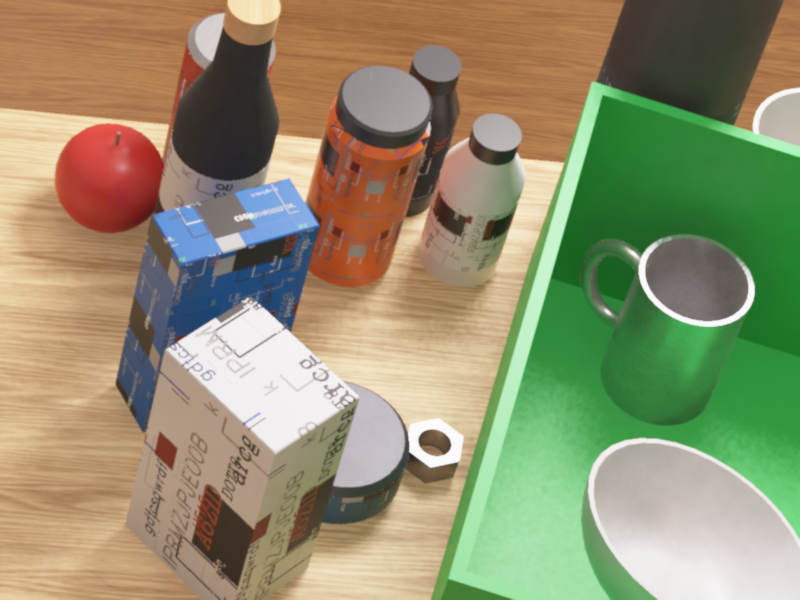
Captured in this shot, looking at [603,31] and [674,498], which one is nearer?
[674,498]

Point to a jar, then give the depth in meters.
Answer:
(367, 173), 2.016 meters

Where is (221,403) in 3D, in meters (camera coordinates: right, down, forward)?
(-0.095, 0.055, 1.818)

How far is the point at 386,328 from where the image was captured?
6.850 ft

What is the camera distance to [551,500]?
79.70 inches

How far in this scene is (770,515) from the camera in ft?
6.285

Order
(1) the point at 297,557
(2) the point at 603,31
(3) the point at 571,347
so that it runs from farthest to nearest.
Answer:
1. (2) the point at 603,31
2. (3) the point at 571,347
3. (1) the point at 297,557

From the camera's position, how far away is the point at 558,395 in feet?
6.813

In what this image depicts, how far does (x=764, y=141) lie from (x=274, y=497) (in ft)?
1.258

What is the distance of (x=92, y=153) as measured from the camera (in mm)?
2052

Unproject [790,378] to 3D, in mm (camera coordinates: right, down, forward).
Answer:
(242, 49, 2122)

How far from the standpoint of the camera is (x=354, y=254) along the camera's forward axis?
2.071 m

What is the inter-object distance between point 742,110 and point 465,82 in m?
0.272

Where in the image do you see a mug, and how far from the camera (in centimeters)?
(669, 324), 201.0 centimeters

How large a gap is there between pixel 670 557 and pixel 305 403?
23.7 centimetres

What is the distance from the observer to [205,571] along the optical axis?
191.5cm

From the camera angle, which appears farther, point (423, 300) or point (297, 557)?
point (423, 300)

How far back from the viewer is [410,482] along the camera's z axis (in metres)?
2.016

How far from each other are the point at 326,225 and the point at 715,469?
297 millimetres
